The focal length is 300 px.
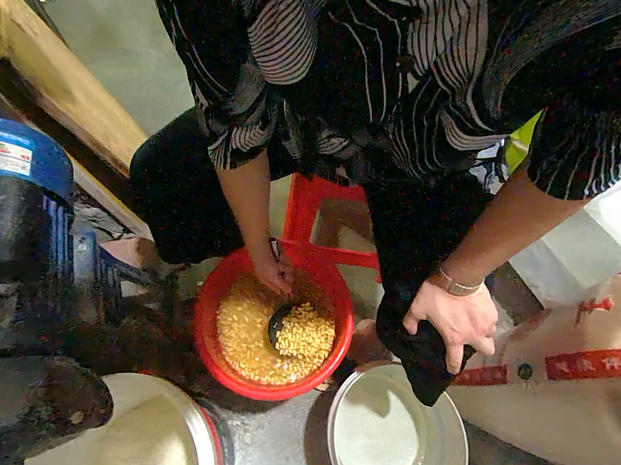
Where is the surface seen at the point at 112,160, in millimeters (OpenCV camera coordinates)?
(-514, -187, 783)

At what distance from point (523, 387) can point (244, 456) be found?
646mm

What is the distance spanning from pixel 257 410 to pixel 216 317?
0.292 metres

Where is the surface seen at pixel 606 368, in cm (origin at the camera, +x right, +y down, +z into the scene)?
(41.1, 18.9, 41.8)

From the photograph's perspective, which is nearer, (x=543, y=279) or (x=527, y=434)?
(x=527, y=434)

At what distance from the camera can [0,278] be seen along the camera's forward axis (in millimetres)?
343

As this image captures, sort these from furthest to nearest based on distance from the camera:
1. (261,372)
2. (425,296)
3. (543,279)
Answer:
1. (543,279)
2. (261,372)
3. (425,296)

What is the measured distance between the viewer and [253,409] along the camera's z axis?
30.92 inches

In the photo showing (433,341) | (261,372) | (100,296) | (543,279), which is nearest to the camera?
(100,296)

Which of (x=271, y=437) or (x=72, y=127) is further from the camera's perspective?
(x=271, y=437)

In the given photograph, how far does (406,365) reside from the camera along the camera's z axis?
0.631 meters

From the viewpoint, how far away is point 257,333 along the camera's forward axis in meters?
0.703

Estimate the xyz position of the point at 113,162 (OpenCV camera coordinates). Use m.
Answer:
(-0.513, -0.181, 0.783)

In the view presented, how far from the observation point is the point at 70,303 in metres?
0.420

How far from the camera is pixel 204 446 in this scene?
449 mm

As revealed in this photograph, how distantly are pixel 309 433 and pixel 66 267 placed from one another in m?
0.673

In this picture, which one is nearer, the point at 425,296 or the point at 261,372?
the point at 425,296

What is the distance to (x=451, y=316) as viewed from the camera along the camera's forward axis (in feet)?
1.337

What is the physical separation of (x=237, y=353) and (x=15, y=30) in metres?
0.836

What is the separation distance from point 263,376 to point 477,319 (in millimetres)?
458

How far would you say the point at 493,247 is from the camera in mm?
352

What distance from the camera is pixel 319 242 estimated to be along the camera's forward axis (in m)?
0.722

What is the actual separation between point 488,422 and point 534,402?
0.382 ft
